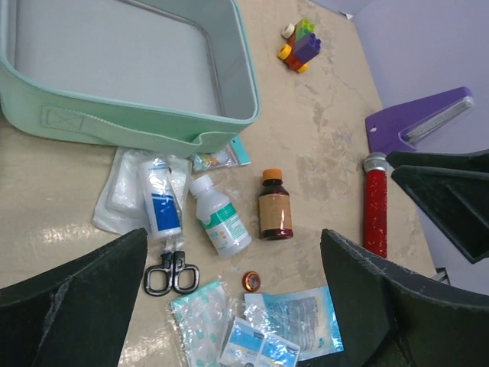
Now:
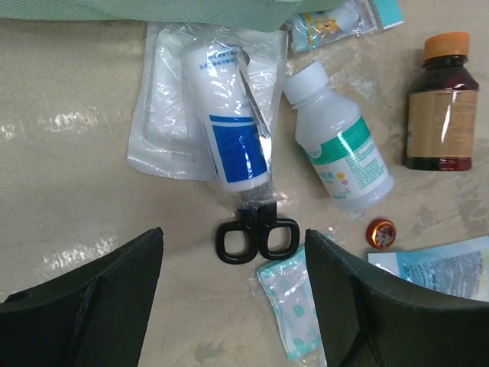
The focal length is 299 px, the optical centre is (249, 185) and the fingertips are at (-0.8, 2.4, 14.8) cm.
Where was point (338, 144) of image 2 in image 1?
[219, 214]
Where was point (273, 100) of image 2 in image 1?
[183, 193]
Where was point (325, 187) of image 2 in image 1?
[214, 244]
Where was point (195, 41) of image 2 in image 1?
[146, 158]
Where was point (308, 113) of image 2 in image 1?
[202, 199]
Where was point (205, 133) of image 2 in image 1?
[146, 203]
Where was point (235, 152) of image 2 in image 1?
[164, 213]
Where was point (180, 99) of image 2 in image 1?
[133, 187]
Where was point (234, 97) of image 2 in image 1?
[164, 186]
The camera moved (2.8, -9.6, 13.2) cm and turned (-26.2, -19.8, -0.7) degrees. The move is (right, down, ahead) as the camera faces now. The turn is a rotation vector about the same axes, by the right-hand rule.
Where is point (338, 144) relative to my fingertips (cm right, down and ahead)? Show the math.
Match in image 1: (219, 214)
Lens distortion: small
Without the rotation = (219, 214) rotated by (26.2, 19.8, 0.7) degrees = (328, 70)
Parallax in y = 70 - 144 = -74 px
Pixels from centre = 70 - 185 = -115 px
Depth = (focal length * move down - pixels from centre * move ahead) / parallax = (299 * (-9.6) - (-115) * 13.2) / (-74) = (-2870.4 - (-1518)) / (-74) = -1352.4 / (-74) = 18.3 cm
Right of the camera = (x - centre x) * depth / focal length = (338 - 249) * 18.3 / 299 = 5.4 cm
Down from the camera = (y - centre y) * depth / focal length = (144 - 185) * 18.3 / 299 = -2.5 cm
From the fingertips = (right, down, depth) - fingertips = (5.4, -2.5, 18.3) - (-0.8, 2.4, 14.8) = (6.2, -4.9, 3.5) cm
Would the fingertips close on that exact spot? no
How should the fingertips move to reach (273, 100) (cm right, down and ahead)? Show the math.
Match in image 1: (183, 193)
Lens distortion: small
Without the rotation = (183, 193) rotated by (26.2, 19.8, 0.7) degrees = (289, 47)
Parallax in y = 47 - 100 = -53 px
Pixels from centre = 47 - 185 = -138 px
Depth = (focal length * move down - pixels from centre * move ahead) / parallax = (299 * (-9.6) - (-138) * 13.2) / (-53) = (-2870.4 - (-1821.6)) / (-53) = -1048.8 / (-53) = 19.8 cm
Right of the camera = (x - centre x) * depth / focal length = (273 - 249) * 19.8 / 299 = 1.6 cm
Down from the camera = (y - centre y) * depth / focal length = (100 - 185) * 19.8 / 299 = -5.6 cm
From the fingertips = (right, down, depth) - fingertips = (1.6, -5.6, 19.8) - (-0.8, 2.4, 14.8) = (2.4, -8.0, 5.0) cm
Would the fingertips close on that exact spot? no
